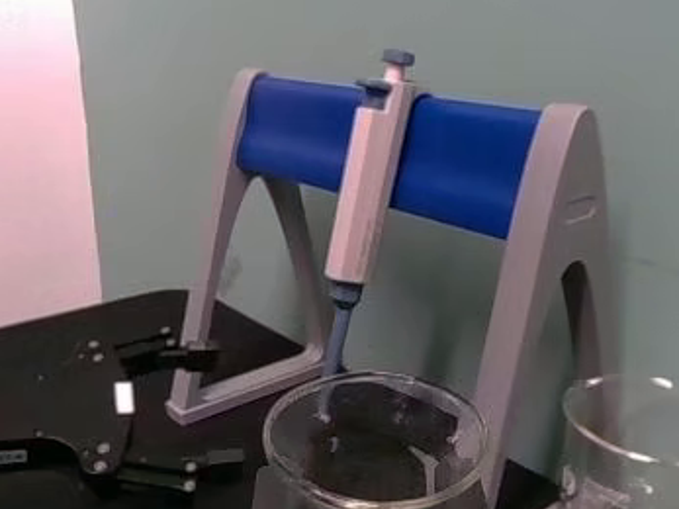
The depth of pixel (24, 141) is 40 inches.
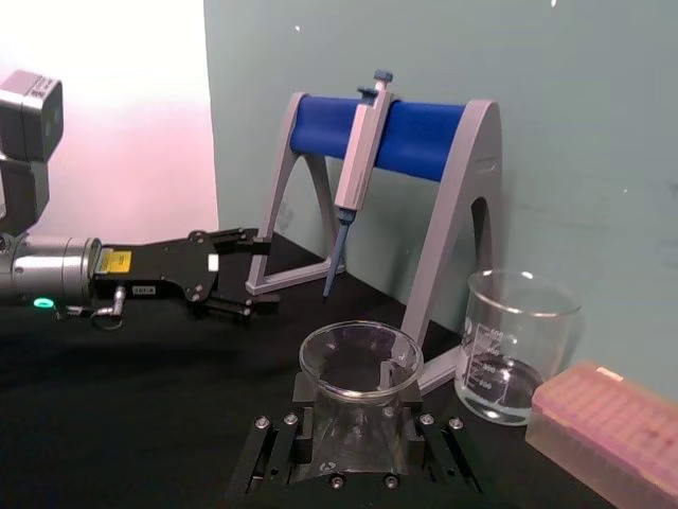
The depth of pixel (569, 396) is 13 inches.
